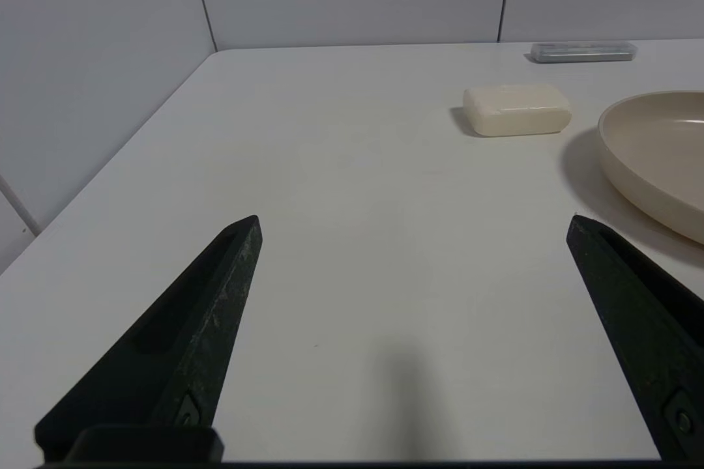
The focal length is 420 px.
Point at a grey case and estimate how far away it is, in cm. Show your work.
Pixel: (583, 52)
Endpoints: (529, 53), (636, 50)
Apparent size = sqrt((636 - 529)^2 + (53 - 50)^2) = 107 px
Physical size: about 13.7 cm
Distance = focal length * physical size / apparent size = 420 * 13.7 / 107 = 53.8 cm
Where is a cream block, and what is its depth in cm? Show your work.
Pixel: (517, 109)
Endpoints: (465, 113), (569, 107)
Apparent size = sqrt((569 - 465)^2 + (113 - 107)^2) = 104 px
Physical size: about 9.5 cm
Distance = focal length * physical size / apparent size = 420 * 9.5 / 104 = 38.4 cm
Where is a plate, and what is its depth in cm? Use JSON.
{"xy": [646, 189], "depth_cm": 28.0}
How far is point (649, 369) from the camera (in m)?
0.093
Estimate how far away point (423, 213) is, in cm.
32.1
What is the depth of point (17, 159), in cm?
30.1
